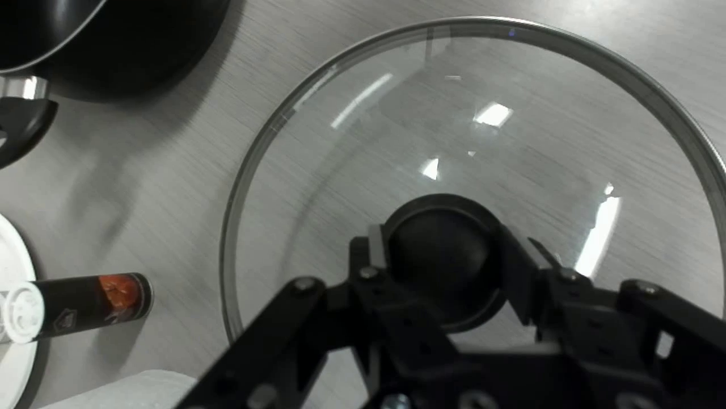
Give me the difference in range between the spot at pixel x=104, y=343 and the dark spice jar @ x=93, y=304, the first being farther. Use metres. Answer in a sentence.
Along the optical axis, the spot at pixel x=104, y=343 is offset behind the dark spice jar @ x=93, y=304 by 0.066 m.
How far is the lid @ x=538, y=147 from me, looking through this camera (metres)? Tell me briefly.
The lid @ x=538, y=147 sits 0.264 m from the camera.
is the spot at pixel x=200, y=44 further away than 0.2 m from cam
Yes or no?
Yes
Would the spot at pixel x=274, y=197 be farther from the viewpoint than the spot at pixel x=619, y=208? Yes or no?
Yes
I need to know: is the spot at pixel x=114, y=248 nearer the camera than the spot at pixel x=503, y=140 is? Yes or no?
No
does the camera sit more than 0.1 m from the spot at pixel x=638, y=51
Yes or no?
Yes
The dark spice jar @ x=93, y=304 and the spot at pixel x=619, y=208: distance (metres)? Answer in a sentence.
distance from the dark spice jar @ x=93, y=304 to the spot at pixel x=619, y=208 is roughly 0.366 m
